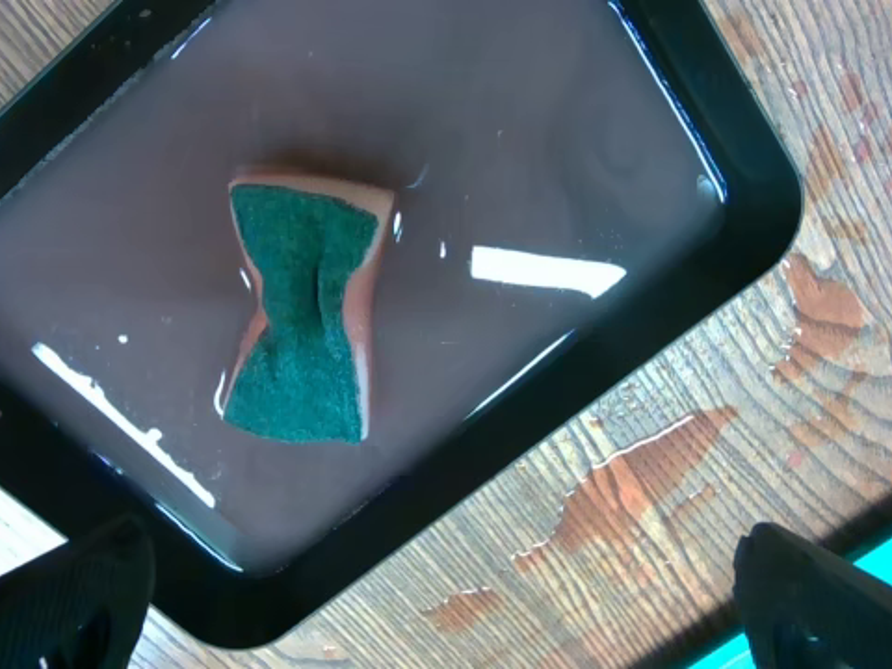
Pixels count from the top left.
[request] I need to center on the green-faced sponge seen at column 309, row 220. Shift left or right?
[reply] left
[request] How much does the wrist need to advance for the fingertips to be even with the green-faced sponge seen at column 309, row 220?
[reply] 4.9in
